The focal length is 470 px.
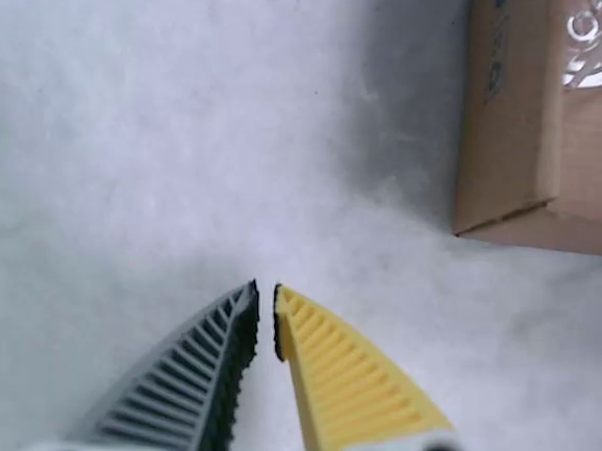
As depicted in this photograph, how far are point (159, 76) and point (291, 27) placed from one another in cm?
4.5

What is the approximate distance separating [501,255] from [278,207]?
0.221 feet

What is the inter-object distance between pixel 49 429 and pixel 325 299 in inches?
3.44

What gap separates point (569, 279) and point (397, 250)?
2.03 inches

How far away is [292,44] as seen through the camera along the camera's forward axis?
15.0 cm

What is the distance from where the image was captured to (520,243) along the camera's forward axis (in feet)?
0.437

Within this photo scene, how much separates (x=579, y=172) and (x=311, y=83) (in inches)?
3.32

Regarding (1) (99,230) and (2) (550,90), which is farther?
(1) (99,230)

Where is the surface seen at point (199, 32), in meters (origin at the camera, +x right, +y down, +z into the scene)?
(-0.033, -0.062, 0.152)

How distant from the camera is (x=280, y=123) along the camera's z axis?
5.77 inches

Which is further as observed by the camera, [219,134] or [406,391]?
[219,134]

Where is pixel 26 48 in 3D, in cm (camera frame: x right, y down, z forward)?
(-9.0, -5.8, 15.3)

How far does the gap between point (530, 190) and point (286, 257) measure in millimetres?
71

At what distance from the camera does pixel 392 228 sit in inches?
5.57

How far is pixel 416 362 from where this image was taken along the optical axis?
0.135 meters

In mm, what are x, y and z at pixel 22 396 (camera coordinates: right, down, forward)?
(-81, 50, 137)

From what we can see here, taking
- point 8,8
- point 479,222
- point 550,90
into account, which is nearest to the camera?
point 550,90

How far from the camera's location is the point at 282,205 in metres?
0.143

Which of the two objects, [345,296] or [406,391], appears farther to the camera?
[345,296]

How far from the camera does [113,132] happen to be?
0.148m

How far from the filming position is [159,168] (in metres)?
0.146

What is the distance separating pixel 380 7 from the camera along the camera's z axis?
0.495 ft

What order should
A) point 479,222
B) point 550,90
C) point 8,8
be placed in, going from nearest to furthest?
point 550,90
point 479,222
point 8,8
